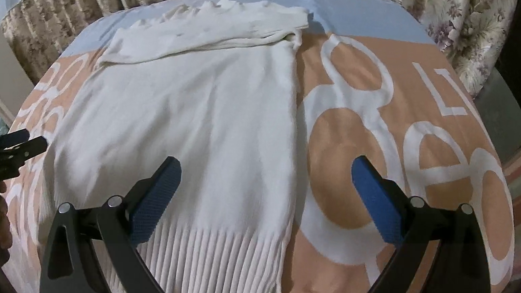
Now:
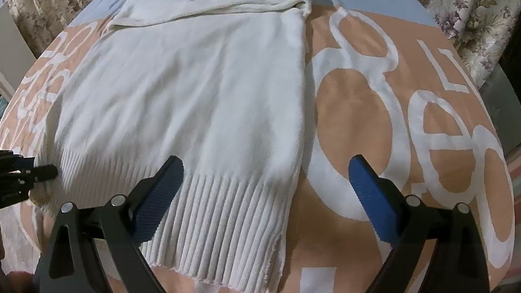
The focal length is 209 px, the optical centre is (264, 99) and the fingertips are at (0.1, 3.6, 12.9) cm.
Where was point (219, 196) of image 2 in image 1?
[217, 249]
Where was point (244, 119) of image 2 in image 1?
[236, 174]
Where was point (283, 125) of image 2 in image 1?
[276, 180]
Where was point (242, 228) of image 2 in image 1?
[240, 277]
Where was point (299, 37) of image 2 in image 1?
[290, 76]
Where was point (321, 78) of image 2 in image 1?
[314, 122]
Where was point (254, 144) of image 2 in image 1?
[248, 200]
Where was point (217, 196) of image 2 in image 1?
[214, 249]
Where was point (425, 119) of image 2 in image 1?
[421, 154]
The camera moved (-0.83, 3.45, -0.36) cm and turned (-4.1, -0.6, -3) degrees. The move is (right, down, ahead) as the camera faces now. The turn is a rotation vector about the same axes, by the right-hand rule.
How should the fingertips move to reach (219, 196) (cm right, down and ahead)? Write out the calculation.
In image 1: (217, 249)
Lens distortion: too large to triangulate
Depth ≈ 14.5 cm
Right of the camera ≈ -3.4 cm
Down from the camera ≈ 7.4 cm
From the fingertips = (right, down, depth) - fingertips = (-3.4, 7.4, 14.5) - (0.1, 3.6, 12.9) = (-3.5, 3.8, 1.6) cm
Would closing now pinch that exact spot? no
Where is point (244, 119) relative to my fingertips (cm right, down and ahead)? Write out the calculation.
In image 1: (236, 174)
Lens distortion: too large to triangulate
Depth ≈ 18.9 cm
Right of the camera = (x - centre x) · depth / focal length = (244 - 264) · 18.9 / 209 = -1.8 cm
Down from the camera = (y - centre y) · depth / focal length = (119 - 99) · 18.9 / 209 = 1.8 cm
From the fingertips = (right, down, depth) - fingertips = (-1.8, 1.8, 18.9) - (0.1, 3.6, 12.9) = (-1.9, -1.8, 6.0) cm
Would closing now pinch that exact spot? no
